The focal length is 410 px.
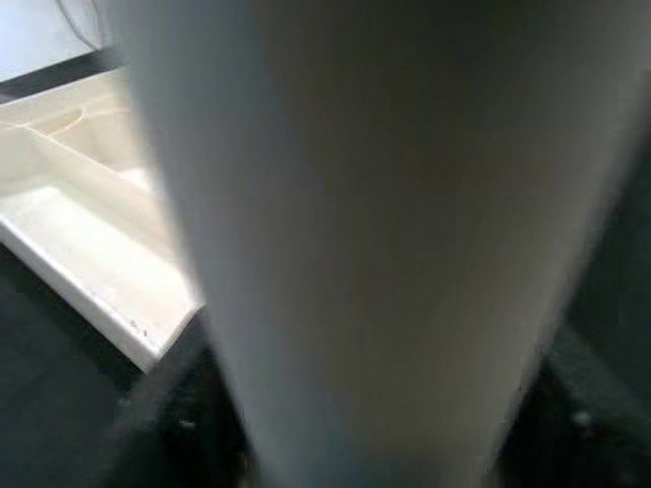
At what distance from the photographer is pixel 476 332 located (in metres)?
0.05

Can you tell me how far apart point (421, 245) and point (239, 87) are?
0.02 m

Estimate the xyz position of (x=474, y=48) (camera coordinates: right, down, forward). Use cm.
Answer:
(1.3, -1.6, 3.5)

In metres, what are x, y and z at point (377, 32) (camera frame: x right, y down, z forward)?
(0.004, -0.017, 0.034)

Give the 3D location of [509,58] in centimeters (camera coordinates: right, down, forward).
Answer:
(1.6, -1.6, 3.5)

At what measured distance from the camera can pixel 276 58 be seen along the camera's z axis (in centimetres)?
3.6

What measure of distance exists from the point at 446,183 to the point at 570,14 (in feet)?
0.05

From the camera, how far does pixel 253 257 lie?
4.7 centimetres

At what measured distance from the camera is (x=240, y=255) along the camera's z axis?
0.05m

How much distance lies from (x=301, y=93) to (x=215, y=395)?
0.05 meters

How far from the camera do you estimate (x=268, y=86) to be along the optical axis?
0.123 feet

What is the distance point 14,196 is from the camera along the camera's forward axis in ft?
0.94

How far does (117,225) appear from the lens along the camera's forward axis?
0.26 meters

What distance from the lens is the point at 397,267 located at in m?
0.04

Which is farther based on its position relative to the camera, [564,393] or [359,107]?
[564,393]

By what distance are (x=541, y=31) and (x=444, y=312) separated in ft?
0.10

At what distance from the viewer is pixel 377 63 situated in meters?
0.04

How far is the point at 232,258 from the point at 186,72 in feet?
0.07

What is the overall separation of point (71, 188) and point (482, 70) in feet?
1.06

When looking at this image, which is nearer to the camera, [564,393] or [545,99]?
[545,99]
